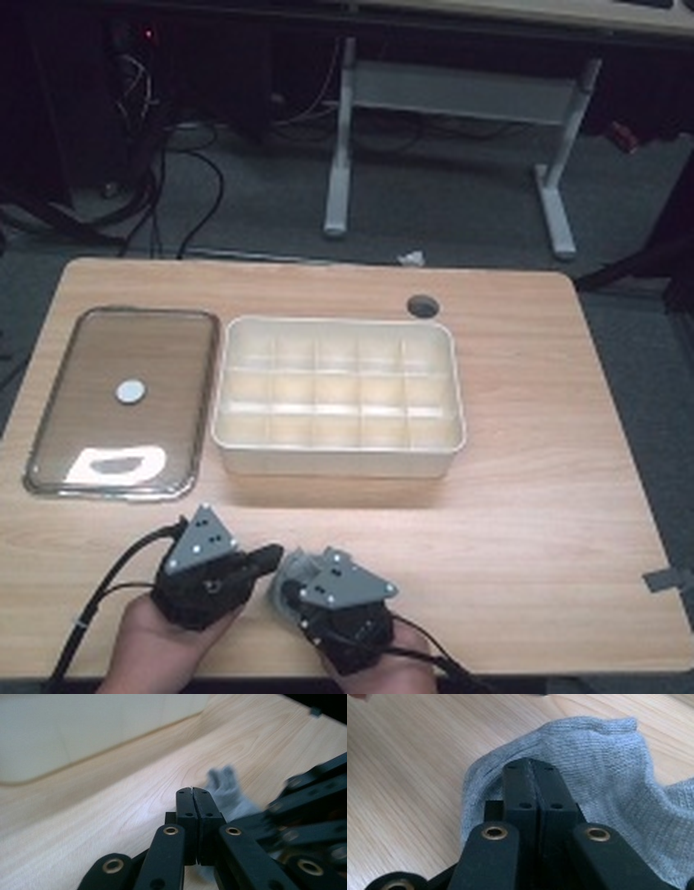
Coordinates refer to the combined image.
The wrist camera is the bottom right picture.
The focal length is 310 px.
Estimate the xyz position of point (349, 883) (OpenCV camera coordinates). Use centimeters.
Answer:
(-6.0, 3.2, 10.4)

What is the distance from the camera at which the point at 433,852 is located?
4.38 inches

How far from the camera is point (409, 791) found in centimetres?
12.4

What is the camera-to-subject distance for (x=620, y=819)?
10.0 centimetres

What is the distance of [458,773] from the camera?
0.425 ft

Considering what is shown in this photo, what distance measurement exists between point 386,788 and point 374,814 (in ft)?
0.041

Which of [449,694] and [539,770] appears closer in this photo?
[539,770]

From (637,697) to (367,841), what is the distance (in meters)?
0.142

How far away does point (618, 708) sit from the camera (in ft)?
0.500

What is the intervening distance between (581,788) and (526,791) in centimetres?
2.7

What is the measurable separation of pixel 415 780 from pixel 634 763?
8.6cm

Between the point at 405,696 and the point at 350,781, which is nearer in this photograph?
the point at 350,781

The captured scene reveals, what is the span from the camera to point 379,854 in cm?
11.0

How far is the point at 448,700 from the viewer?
153 mm

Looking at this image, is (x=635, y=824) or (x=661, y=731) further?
(x=661, y=731)

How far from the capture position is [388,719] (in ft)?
0.473

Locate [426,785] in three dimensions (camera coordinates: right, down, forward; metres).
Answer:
(-0.040, -0.003, 0.126)
